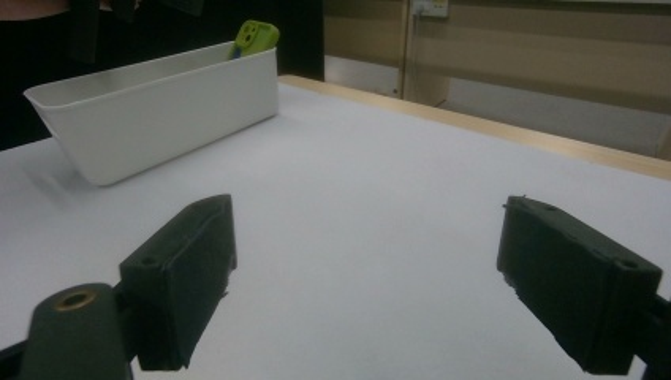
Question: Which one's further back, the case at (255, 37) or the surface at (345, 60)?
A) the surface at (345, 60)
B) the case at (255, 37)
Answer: A

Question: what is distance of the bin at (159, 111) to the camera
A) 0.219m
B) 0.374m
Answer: B

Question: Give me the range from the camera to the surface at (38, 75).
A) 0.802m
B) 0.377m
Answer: A

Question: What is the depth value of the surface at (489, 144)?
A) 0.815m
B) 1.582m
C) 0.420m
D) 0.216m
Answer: C

